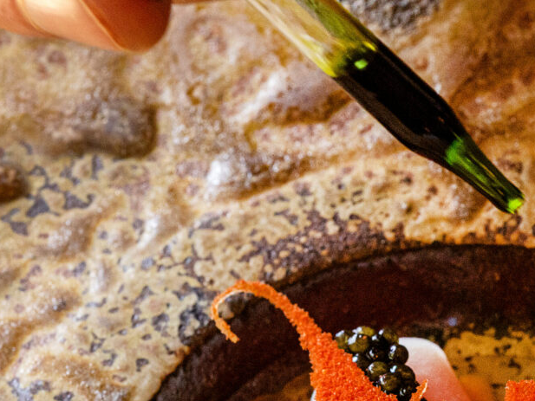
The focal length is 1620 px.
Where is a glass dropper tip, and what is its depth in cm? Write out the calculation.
Location: (482, 174)
Endpoints: (450, 145), (518, 208)
Apparent span = √((518 − 450)² + (208 − 145)²) = 93 px
True span ≈ 1.3 cm
Depth = focal length × true span ÷ apparent span = 1620 × 1.3 ÷ 93 = 22.6 cm
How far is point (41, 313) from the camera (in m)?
0.277
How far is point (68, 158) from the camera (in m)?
0.304
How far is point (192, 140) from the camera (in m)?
0.299
